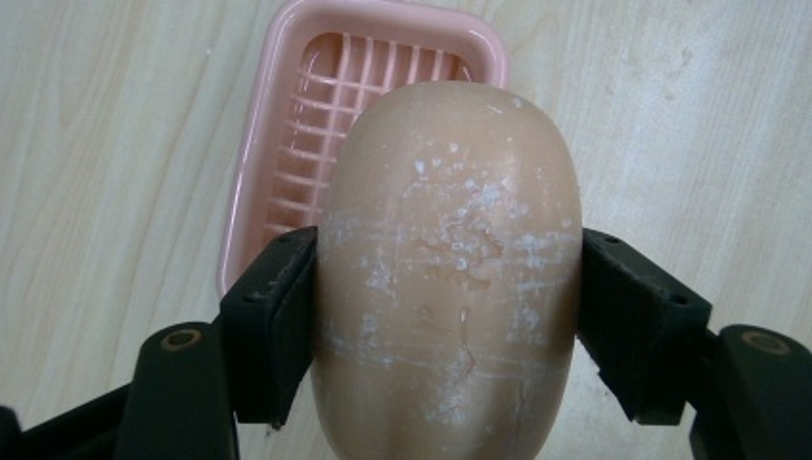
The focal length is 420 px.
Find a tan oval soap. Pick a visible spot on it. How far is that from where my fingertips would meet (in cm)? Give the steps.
Where the fingertips would meet: pixel (443, 254), depth ≈ 11.2 cm
Tan oval soap: pixel (449, 276), depth ≈ 7.2 cm
Ahead = object depth - fingertip depth = 7.2 - 11.2 = -4.0 cm
Right of the fingertips ≈ -0.3 cm
Down from the fingertips ≈ 0.2 cm
Straight-line distance = √(ahead² + right² + down²) = √((-4.0)² + (-0.3)² + 0.2²) = 4.0 cm
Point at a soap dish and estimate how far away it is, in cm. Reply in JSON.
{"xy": [351, 48], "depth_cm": 15.7}
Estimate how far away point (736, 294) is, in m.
0.16
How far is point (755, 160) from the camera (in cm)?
16.3
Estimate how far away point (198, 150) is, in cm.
17.7
